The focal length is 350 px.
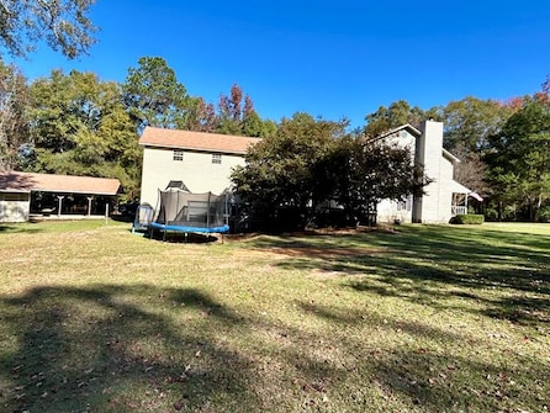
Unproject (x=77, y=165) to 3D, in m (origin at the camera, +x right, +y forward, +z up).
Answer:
(-17.88, 30.07, 3.71)

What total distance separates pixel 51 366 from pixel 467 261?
10580 mm

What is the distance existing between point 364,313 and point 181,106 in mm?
35280

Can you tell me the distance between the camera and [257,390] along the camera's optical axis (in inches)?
132

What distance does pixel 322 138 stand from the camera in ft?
59.4

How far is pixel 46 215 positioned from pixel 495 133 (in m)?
45.4

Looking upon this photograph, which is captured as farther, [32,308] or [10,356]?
[32,308]

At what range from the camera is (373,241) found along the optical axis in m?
15.6

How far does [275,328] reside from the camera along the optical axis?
4898mm

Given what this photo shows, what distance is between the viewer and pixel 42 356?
12.4 feet

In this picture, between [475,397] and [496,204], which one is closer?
[475,397]

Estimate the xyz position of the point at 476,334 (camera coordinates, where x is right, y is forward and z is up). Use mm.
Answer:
(2708, 5008, -1719)

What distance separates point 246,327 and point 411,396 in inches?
88.3

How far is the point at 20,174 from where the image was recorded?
24.0m

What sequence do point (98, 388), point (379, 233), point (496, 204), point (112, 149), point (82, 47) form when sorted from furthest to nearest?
point (496, 204) > point (112, 149) > point (379, 233) > point (82, 47) > point (98, 388)

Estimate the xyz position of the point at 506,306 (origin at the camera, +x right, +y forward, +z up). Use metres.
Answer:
(3.92, 6.33, -1.68)

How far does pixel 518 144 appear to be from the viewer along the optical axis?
3450 centimetres

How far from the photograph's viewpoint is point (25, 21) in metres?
8.25

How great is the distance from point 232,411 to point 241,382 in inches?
18.1

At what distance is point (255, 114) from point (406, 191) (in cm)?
2704

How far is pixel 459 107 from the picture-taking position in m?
42.3

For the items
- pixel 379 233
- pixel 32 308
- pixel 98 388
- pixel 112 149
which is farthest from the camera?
pixel 112 149

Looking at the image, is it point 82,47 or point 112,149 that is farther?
point 112,149
